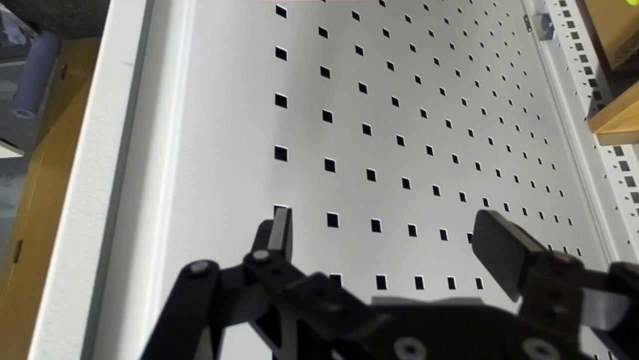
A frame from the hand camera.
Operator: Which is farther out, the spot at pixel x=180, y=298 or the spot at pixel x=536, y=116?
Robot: The more distant is the spot at pixel x=536, y=116.
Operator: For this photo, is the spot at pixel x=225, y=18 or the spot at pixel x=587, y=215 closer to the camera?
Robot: It looks like the spot at pixel x=225, y=18 is nearer.
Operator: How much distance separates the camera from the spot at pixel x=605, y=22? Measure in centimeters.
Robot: Maybe 58.5 centimetres.
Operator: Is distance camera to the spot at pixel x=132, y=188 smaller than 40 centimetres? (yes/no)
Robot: yes
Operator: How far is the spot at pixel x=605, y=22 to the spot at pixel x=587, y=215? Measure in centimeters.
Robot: Close to 34.1 centimetres.
